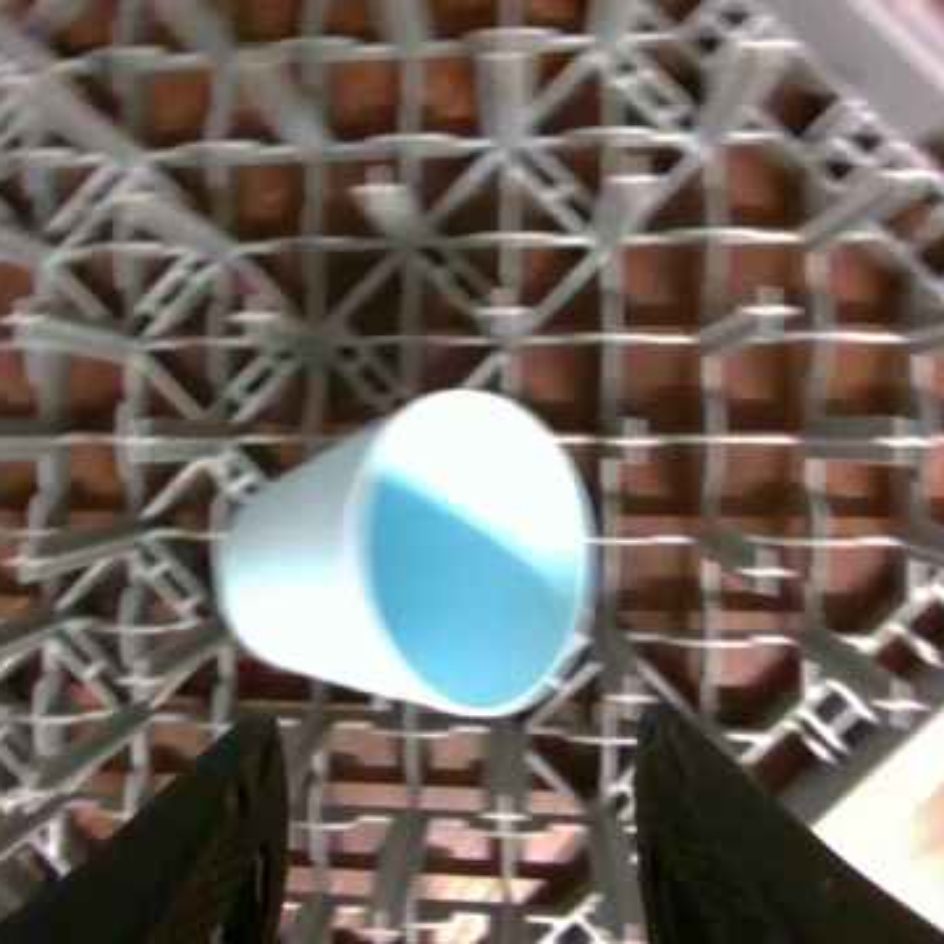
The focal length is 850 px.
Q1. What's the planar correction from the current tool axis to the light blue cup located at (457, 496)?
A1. 0.4cm to the right; 3.4cm down

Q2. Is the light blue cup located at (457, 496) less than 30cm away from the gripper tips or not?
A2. Yep

